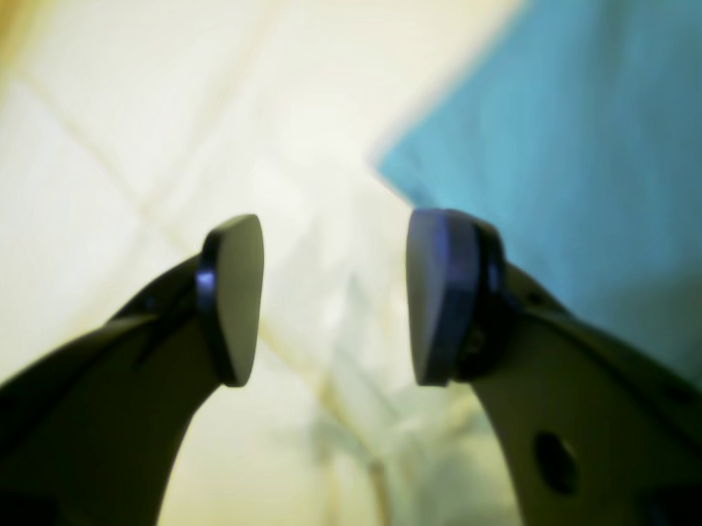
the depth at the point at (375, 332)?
Roughly 21.7 centimetres.
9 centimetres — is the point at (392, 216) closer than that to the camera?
No.
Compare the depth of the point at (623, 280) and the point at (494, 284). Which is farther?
The point at (623, 280).
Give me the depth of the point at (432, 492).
Roughly 20.5 centimetres.
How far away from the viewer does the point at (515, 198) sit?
Roughly 19.4 centimetres.
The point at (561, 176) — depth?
Roughly 18.7 centimetres.
